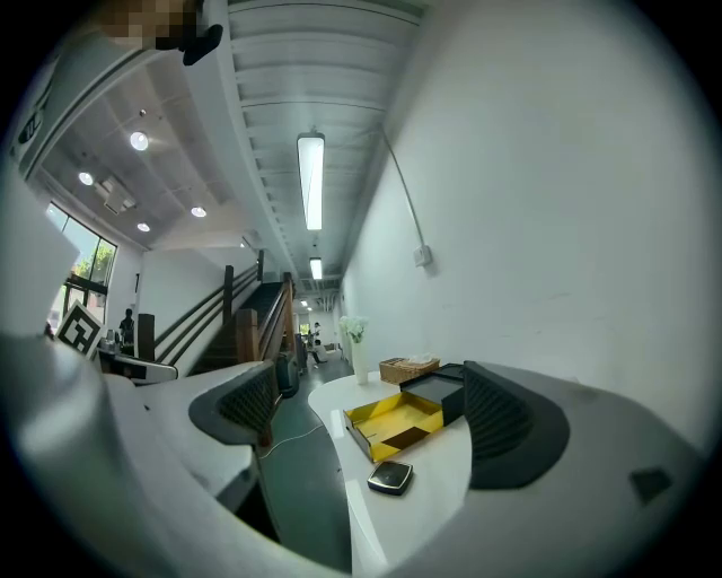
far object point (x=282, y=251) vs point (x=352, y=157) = Point (x=282, y=251).
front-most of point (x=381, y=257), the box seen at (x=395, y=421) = The box seen at (x=395, y=421).
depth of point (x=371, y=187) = 1.60 m.
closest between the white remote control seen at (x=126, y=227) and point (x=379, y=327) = Not found.
